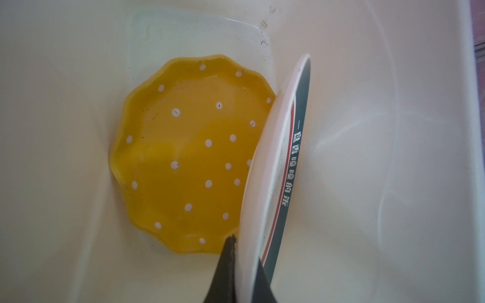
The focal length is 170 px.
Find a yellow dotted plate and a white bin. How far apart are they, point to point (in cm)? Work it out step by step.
Yellow dotted plate: pixel (196, 112), depth ≈ 18.8 cm
White bin: pixel (384, 90), depth ≈ 11.9 cm
Difference in the image plane ≈ 15.0 cm
Depth difference = 18.8 - 11.9 = 6.9 cm
Distance = √(difference in the image plane² + depth difference²) = √(15.0² + 6.9²) = 16.5 cm
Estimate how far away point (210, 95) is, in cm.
19.5
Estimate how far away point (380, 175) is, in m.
0.129
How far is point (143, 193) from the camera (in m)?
0.166
